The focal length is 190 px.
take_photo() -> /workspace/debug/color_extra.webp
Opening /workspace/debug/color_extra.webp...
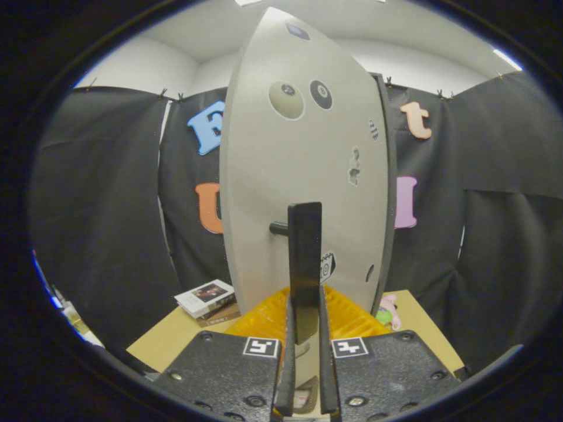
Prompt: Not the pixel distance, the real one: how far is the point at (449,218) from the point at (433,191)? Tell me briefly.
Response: Close to 22.4 cm.

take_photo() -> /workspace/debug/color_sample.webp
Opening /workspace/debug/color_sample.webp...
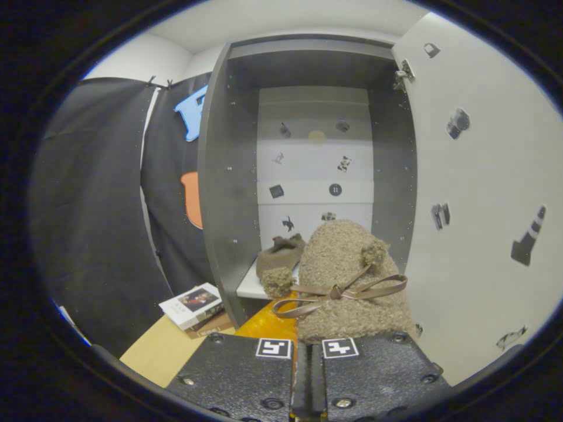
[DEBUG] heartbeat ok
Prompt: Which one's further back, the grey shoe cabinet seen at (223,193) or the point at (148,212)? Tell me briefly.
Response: My answer is the point at (148,212).

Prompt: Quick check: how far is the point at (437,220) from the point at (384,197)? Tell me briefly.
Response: I'd say 24.8 cm.

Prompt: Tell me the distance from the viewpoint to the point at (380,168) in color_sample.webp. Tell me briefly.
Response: Roughly 46.1 cm from the viewpoint.

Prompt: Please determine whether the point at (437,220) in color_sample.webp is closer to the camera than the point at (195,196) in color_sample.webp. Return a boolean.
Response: True

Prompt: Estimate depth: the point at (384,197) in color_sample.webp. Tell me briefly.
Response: Looks like 44.6 cm.

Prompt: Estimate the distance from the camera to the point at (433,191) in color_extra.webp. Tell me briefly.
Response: Its depth is about 83.4 cm.

